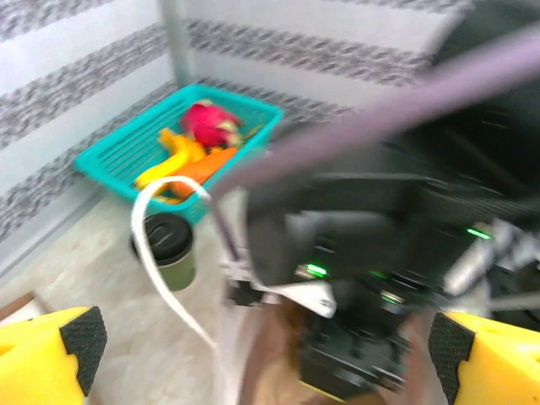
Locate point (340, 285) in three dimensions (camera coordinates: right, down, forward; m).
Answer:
(0.048, 0.051, 0.210)

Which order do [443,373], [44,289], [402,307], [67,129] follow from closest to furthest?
[443,373] → [402,307] → [44,289] → [67,129]

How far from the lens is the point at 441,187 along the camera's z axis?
0.126 m

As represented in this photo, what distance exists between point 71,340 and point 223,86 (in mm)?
810

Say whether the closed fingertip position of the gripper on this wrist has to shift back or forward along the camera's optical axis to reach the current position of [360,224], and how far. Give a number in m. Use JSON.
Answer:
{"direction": "forward", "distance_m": 0.037}

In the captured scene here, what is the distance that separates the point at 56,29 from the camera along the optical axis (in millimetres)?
538

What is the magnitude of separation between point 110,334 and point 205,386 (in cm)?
16.2

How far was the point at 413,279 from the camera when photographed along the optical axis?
0.575 ft

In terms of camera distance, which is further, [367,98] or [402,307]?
[367,98]

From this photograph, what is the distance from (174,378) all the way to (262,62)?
62.9 centimetres

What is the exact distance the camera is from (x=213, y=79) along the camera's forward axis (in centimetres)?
81.8

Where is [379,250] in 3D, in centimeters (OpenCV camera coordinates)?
(4.9, 1.9, 14.1)

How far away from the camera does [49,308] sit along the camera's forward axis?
19.15 inches

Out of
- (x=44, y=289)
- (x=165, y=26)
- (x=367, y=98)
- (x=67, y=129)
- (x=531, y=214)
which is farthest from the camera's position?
(x=165, y=26)

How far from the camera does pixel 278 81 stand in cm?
74.4

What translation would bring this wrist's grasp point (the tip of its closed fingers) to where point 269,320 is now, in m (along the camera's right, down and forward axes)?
(0.004, 0.062, 0.185)

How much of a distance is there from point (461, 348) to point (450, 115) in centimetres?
9.1

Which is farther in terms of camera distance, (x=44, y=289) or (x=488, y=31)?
(x=44, y=289)

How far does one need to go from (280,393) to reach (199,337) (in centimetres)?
23.9

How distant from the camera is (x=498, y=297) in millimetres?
494

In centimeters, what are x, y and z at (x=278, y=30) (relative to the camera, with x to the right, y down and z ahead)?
(2.9, -35.3, 66.7)

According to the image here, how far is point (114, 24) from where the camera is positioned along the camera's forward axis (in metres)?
0.631

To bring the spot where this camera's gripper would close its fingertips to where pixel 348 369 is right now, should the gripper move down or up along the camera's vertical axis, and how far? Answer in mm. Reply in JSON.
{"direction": "down", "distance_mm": 65}

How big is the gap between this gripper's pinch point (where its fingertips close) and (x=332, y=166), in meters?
0.058

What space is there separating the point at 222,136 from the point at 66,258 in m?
0.379

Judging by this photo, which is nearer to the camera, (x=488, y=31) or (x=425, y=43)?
(x=488, y=31)

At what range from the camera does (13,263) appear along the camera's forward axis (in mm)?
575
